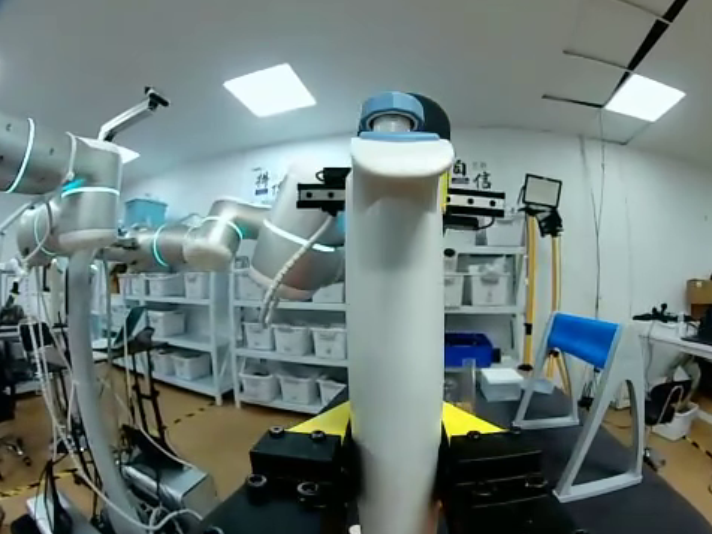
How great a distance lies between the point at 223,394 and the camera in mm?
2796

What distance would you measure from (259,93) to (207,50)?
64.8 cm

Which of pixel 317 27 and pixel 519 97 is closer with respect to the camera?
pixel 317 27

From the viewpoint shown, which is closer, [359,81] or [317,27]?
[317,27]

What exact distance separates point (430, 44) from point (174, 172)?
354.1 cm

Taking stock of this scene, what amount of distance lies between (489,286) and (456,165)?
1.25 metres

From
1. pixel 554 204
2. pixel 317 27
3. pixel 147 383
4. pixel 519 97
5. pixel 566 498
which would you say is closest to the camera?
pixel 566 498

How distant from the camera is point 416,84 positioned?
7.042ft

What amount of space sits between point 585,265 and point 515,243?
0.96 meters

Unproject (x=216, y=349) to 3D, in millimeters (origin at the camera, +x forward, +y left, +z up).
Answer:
(2606, 1290, -714)

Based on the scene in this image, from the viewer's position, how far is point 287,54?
1.82 metres

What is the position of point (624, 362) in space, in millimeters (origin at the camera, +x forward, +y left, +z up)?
(287, -347, -121)

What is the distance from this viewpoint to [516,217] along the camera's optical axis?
1988mm

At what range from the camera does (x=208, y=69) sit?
1874 millimetres

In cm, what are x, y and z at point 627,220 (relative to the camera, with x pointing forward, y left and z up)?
(217.4, -256.1, 51.1)

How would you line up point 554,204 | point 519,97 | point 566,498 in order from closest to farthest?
point 566,498 < point 554,204 < point 519,97

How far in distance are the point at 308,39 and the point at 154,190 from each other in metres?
3.29

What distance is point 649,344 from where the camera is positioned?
188.6cm

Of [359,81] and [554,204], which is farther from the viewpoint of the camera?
[359,81]

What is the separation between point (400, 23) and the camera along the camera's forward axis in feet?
4.89

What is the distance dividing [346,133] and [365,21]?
150.7cm

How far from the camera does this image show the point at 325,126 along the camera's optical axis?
2.90 meters

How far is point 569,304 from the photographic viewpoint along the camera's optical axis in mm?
2285
